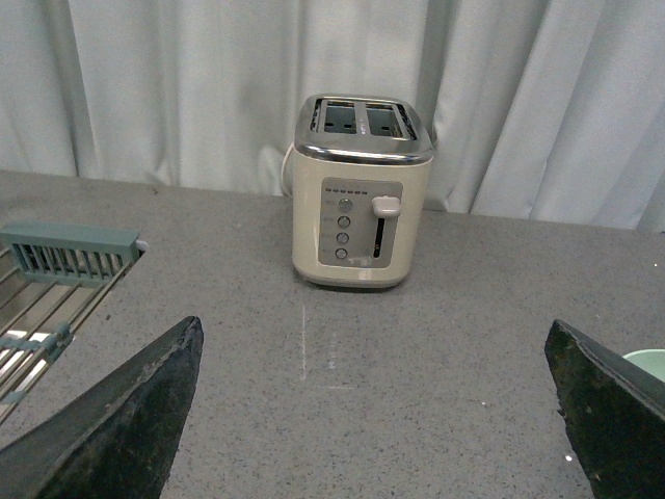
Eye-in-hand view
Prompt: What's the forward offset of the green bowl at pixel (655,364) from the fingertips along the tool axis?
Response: 19.5cm.

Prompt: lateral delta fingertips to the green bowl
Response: 28.4cm to the right.

